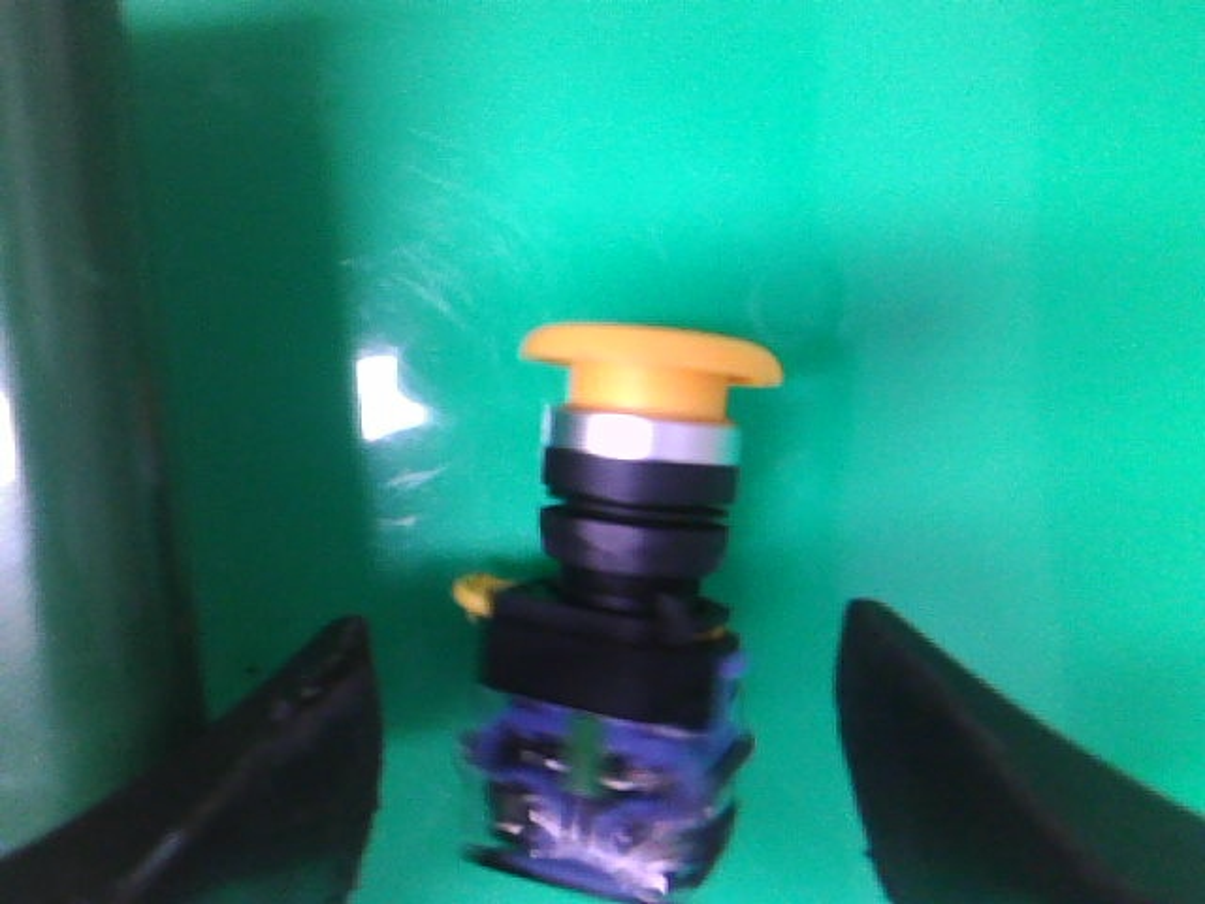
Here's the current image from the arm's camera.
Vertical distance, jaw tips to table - 4 centimeters
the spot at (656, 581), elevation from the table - 4 centimeters
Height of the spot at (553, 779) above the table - 4 centimeters
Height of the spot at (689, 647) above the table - 4 centimeters
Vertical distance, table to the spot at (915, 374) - 0 centimeters
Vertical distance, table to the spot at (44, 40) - 6 centimeters
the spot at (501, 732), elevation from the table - 3 centimeters
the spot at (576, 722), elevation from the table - 4 centimeters
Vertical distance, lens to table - 15 centimeters
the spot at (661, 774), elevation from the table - 4 centimeters
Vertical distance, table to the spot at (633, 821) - 4 centimeters
